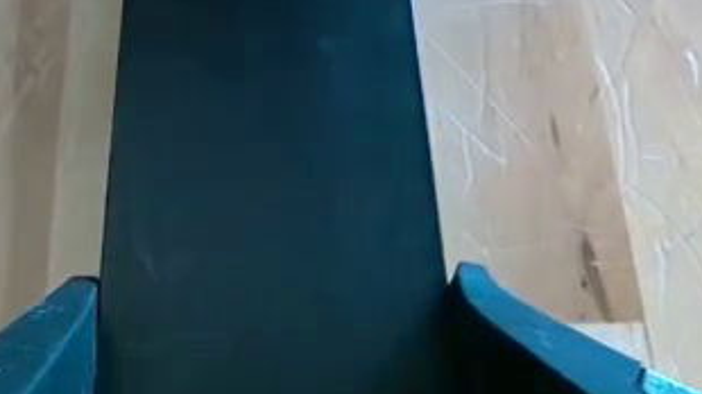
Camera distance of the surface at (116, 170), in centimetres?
Roughly 10cm from the viewpoint.

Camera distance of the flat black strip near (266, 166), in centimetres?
Roughly 11cm from the viewpoint.

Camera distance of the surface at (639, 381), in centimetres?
Roughly 8cm from the viewpoint.

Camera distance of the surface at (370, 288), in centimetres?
Roughly 10cm from the viewpoint.

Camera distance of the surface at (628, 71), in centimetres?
Roughly 19cm from the viewpoint.

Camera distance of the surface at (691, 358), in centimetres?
Roughly 17cm from the viewpoint.

